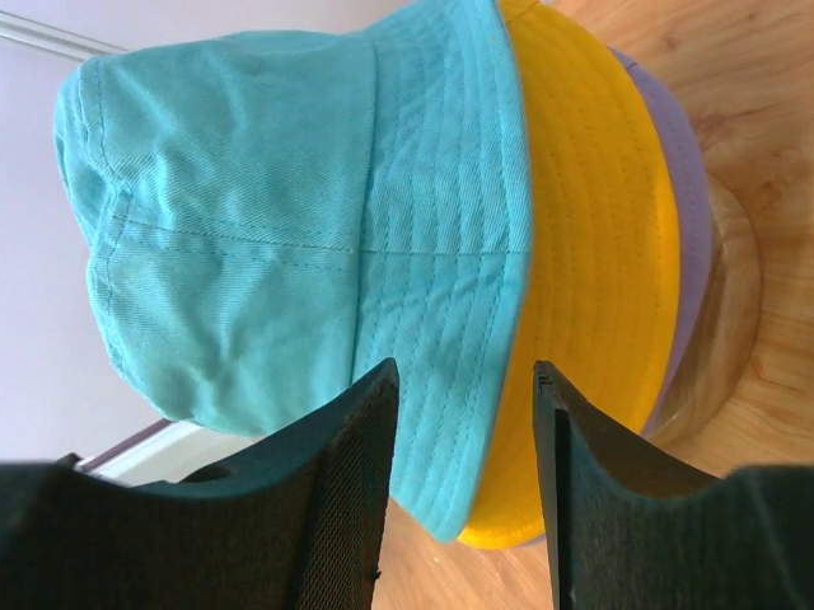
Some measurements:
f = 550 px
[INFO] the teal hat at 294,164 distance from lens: 157 millimetres
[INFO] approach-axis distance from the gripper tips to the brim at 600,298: 29 millimetres
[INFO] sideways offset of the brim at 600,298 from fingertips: right: 40 millimetres
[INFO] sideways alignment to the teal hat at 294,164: left: 50 millimetres
